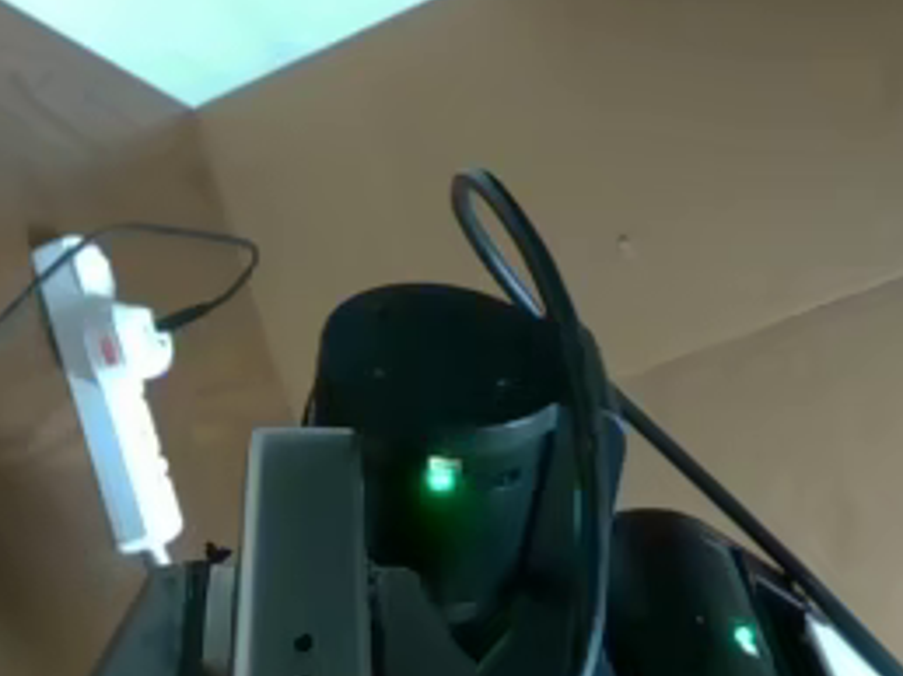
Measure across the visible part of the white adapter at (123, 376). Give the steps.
True size ≈ 20.3 cm
Endpoints: (83, 246), (174, 541)
Size in the image = √((174 − 83)² + (541 − 246)²) = 309 px
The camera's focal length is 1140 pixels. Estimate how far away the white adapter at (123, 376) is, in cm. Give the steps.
Distance from the camera = focal length × true size ÷ size in the image = 1140 × 20.3 ÷ 309 = 74.9 cm
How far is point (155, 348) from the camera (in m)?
0.75
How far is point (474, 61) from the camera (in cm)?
113.3
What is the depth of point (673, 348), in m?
1.03
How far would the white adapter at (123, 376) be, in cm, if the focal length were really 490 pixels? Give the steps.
Distance from the camera = focal length × true size ÷ size in the image = 490 × 20.3 ÷ 309 = 32.2 cm
